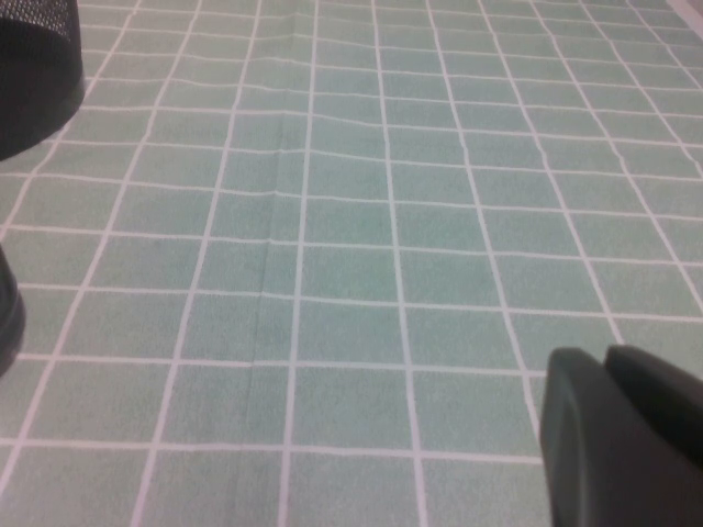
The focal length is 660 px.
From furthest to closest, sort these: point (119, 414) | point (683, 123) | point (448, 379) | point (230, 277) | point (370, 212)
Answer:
point (683, 123), point (370, 212), point (230, 277), point (448, 379), point (119, 414)

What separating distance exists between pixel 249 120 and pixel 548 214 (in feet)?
0.64

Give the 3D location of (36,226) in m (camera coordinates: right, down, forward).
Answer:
(-0.156, -0.026, 0.336)

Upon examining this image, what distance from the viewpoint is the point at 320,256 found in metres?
0.34

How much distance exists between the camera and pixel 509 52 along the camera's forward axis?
545 mm

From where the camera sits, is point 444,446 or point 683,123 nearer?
point 444,446

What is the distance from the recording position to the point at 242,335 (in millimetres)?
296

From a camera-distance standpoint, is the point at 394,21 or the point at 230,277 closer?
the point at 230,277

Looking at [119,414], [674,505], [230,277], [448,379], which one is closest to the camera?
[674,505]

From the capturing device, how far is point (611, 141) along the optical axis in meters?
0.45

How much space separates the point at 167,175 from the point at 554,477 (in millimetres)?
311

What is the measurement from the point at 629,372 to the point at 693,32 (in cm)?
62.0

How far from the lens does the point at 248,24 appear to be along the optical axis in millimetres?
534

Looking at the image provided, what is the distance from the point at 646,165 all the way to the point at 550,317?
0.567 ft

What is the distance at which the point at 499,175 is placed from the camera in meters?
0.41

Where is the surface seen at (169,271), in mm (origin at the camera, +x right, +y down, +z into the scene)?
(-86, -3, 322)

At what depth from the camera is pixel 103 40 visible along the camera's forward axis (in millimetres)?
489

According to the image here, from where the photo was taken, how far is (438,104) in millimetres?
471

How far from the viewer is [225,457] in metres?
0.25

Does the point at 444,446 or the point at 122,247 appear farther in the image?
the point at 122,247

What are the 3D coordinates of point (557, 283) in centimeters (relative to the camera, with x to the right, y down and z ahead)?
(10.6, 0.3, 34.1)

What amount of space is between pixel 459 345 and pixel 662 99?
319mm

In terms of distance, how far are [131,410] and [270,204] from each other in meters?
0.15
